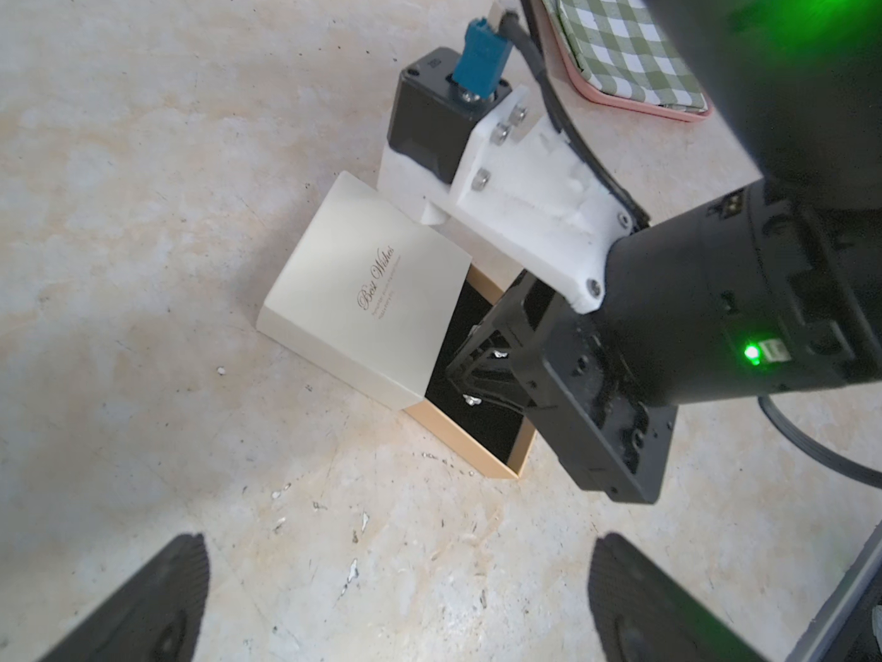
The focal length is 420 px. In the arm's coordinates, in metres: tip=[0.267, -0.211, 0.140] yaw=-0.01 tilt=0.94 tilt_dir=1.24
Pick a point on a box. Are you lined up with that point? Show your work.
Box: pixel (378, 298)
Spot straight below the gripper: (281, 522)
Error right in the picture ≈ 0.033 m
Error up in the picture ≈ 0.099 m
Picture right, in the arm's axes = (cos(yaw), sin(yaw)) = (cos(-0.01), sin(-0.01)) = (1.000, -0.010)
Picture up, in the arm's axes = (-sin(yaw), cos(yaw)) = (0.010, 1.000)
Move = error right * picture right + error up * picture up = 0.033 * (1.000, -0.010) + 0.099 * (0.010, 1.000) = (0.034, 0.099) m
Target = tip + move = (0.267, -0.211) + (0.034, 0.099) = (0.301, -0.112) m
Length of the move = sqrt(0.034^2 + 0.099^2) = 0.105 m
Lined up (within 0.02 m)? 0.105 >= 0.02, so no
